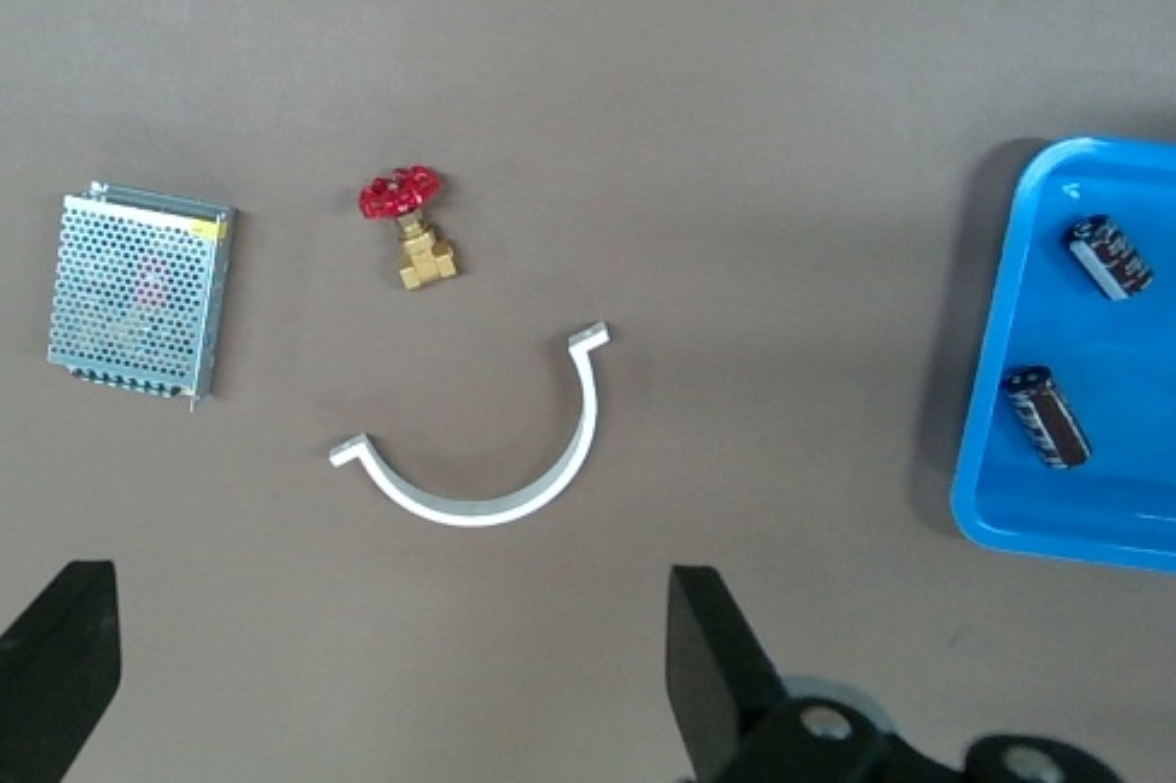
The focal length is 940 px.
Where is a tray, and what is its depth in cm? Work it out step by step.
Location: (1131, 362)
Edges: (1083, 138), (1083, 560)
Size in the image = 560 − 138 = 422 px
Physical size ≈ 26.8 cm
Distance = focal length × physical size ÷ size in the image = 940 × 26.8 ÷ 422 = 59.7 cm
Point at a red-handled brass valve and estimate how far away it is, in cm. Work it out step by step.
Location: (398, 193)
Edges: (395, 170), (418, 288)
Size in the image = √((418 − 395)² + (288 − 170)²) = 120 px
Physical size ≈ 7.6 cm
Distance = focal length × physical size ÷ size in the image = 940 × 7.6 ÷ 120 = 59.5 cm
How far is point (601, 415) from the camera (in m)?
0.622
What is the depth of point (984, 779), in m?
0.095
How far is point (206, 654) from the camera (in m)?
0.666
